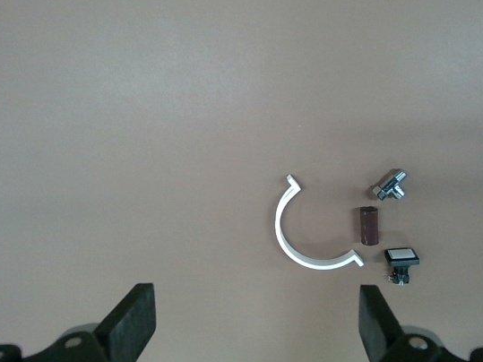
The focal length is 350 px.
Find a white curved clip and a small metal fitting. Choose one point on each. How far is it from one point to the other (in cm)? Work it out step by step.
White curved clip: pixel (316, 263), depth ≈ 60.4 cm
Small metal fitting: pixel (388, 187), depth ≈ 56.8 cm
Difference in the image plane ≈ 17.6 cm
Depth difference = 60.4 - 56.8 = 3.6 cm
Distance = sqrt(difference in the image plane^2 + depth difference^2) = sqrt(17.6^2 + 3.6^2) = 18.0 cm
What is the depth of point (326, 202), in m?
0.596
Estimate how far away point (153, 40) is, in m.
0.548
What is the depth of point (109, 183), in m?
0.599
